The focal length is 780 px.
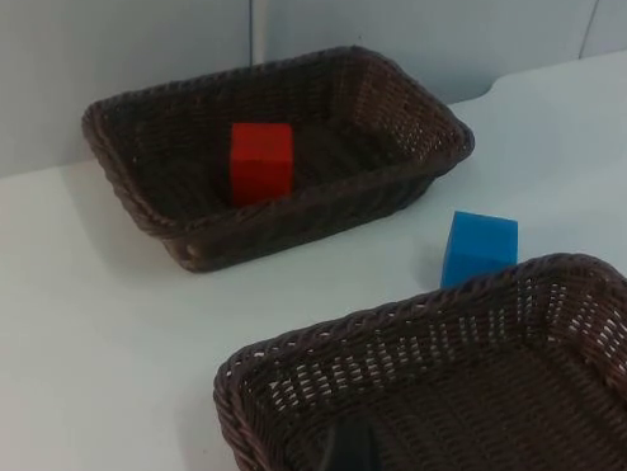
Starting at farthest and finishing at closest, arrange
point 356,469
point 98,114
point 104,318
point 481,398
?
point 98,114
point 104,318
point 481,398
point 356,469

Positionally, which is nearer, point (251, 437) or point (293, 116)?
point (251, 437)

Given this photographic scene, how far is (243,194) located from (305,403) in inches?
8.01

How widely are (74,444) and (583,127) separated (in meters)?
0.58

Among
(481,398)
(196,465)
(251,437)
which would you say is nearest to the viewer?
(251,437)

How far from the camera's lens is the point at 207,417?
1.670 ft

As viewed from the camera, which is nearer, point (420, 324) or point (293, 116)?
point (420, 324)

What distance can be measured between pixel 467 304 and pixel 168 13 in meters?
0.34

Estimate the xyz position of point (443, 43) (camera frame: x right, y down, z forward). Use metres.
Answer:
(0.132, -0.194, 0.803)

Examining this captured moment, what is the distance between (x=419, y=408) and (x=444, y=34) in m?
0.43

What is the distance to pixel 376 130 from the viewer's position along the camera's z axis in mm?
736

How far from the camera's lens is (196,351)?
0.55m

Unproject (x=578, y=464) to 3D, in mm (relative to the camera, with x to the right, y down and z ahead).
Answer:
(164, 142, 486)

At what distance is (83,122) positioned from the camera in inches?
24.99

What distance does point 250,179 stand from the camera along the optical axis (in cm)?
62.1

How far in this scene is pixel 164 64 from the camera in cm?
67.9

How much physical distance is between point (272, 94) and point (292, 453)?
1.180ft

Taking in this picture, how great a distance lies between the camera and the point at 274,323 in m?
0.57

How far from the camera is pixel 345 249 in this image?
64.1 cm

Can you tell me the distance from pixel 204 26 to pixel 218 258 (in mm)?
213

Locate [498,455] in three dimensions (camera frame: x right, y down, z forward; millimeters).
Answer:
(115, 137, 488)

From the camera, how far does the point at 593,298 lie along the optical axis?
0.54 meters

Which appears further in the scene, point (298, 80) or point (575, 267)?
point (298, 80)
